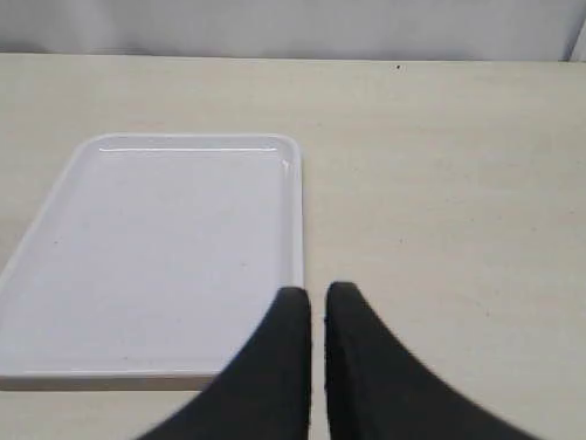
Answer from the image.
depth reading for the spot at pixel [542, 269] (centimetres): 42.2
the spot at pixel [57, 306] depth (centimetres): 38.3
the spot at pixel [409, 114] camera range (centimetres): 61.8
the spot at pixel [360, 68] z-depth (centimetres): 71.8
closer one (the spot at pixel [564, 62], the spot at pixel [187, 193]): spot at pixel [187, 193]
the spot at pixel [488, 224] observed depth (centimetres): 46.4
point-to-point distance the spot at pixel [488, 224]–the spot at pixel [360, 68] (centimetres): 32.8
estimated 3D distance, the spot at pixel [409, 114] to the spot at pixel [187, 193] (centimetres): 26.9
